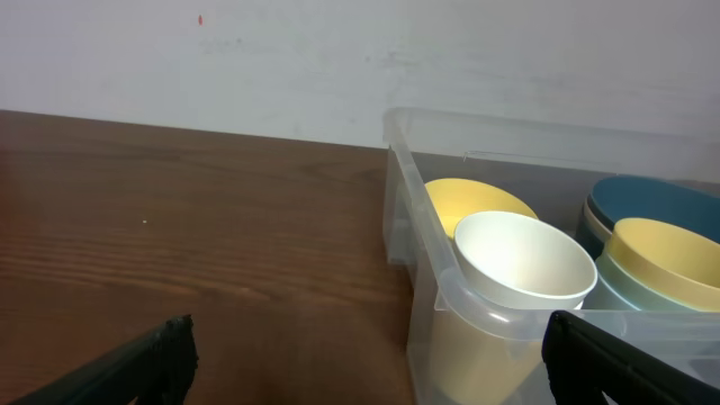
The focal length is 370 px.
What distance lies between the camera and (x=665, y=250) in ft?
0.846

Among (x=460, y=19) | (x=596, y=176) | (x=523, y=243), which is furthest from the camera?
(x=460, y=19)

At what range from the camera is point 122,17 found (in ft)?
1.684

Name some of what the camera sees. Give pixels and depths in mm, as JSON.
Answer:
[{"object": "white cup", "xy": [523, 264], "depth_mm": 232}]

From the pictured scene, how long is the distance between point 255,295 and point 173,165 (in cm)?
27.0

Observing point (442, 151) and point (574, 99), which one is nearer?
point (442, 151)

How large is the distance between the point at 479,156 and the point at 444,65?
0.708 ft

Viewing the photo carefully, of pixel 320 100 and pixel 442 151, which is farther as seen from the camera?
pixel 320 100

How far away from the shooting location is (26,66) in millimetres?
547

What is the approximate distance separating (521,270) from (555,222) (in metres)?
0.266

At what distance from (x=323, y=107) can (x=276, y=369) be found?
0.421 meters

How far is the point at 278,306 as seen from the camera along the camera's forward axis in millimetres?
311

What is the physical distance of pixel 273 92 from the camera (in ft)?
1.873

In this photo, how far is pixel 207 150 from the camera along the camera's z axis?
542 millimetres

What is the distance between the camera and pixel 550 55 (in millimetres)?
542

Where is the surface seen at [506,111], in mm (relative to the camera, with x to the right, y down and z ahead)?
(232, -147, 587)

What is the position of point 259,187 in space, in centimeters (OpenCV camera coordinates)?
(-13.4, -2.1, 47.3)

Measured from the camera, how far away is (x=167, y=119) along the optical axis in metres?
0.592
